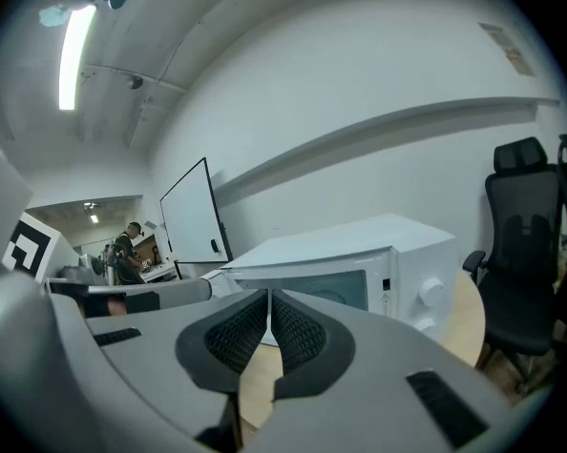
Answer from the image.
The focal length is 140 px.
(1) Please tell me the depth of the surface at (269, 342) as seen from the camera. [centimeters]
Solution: 31.7 cm
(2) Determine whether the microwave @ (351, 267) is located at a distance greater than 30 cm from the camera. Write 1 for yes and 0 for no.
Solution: 0
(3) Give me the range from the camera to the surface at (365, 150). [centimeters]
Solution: 76.2 cm
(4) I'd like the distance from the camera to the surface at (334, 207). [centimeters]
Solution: 92.7 cm
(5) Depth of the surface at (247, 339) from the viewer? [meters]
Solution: 0.079 m
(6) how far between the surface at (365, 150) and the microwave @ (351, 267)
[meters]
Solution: 0.856 m
